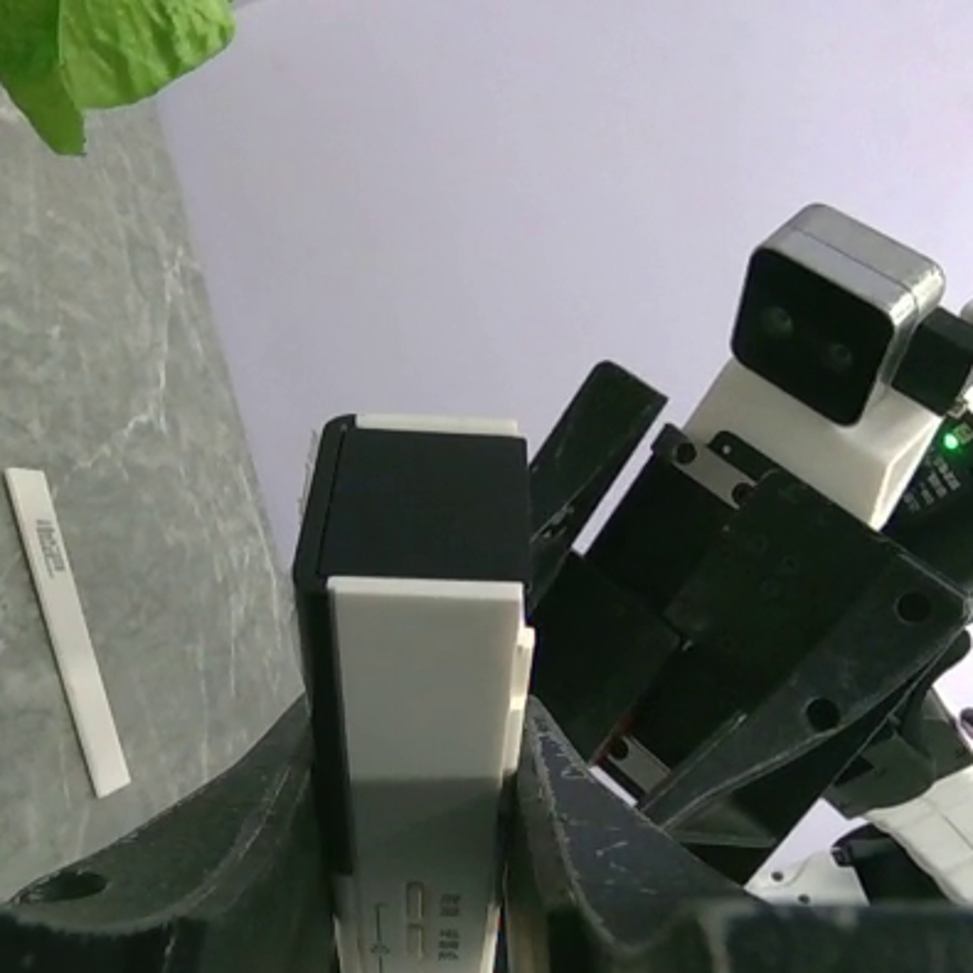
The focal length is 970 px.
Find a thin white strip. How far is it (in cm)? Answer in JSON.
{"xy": [25, 486], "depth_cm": 43.1}
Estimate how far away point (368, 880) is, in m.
0.128
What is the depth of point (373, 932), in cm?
13.8
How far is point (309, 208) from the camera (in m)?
0.836
